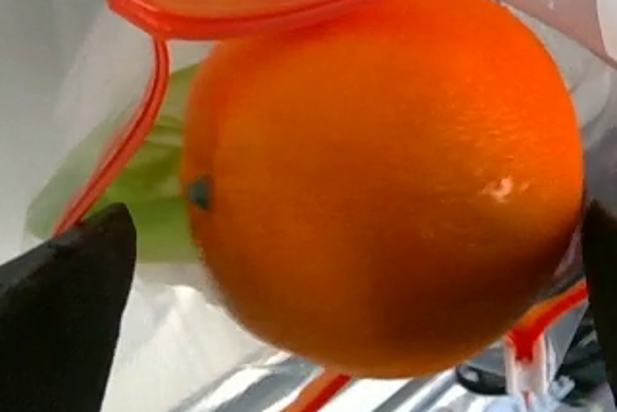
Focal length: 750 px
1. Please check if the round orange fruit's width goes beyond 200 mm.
No.
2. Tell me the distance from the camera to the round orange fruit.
121 mm.
